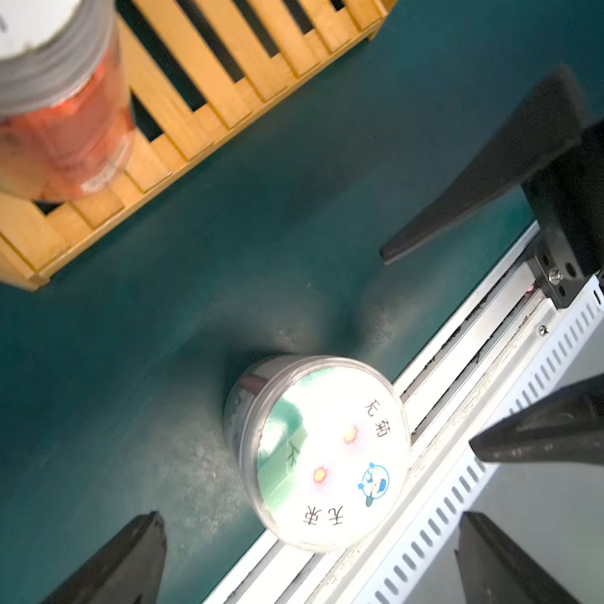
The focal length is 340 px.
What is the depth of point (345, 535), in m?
0.16
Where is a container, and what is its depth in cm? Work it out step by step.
Location: (315, 424)
Opposite edges: (241, 478), (404, 416)
Size in the image = sqrt((404 - 241)^2 + (478 - 416)^2) = 174 px
Physical size: about 8.1 cm
Depth = focal length * physical size / size in the image = 340 * 8.1 / 174 = 15.8 cm
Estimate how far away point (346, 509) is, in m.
0.16
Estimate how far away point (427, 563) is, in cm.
27.3
